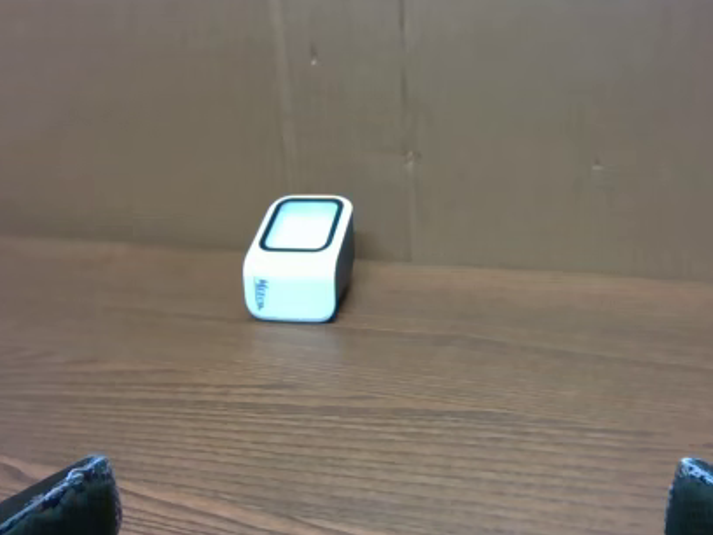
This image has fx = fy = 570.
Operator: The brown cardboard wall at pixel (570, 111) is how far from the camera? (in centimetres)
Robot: 53.9 centimetres.
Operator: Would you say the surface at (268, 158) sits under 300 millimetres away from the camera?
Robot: nope
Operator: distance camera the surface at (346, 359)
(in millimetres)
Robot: It's 477 millimetres away.
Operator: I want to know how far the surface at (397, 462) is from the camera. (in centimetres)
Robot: I'd estimate 36.0 centimetres.
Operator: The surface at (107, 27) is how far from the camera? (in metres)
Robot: I'd estimate 0.680 metres.
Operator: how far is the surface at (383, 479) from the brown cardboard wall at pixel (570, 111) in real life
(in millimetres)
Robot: ~391 millimetres
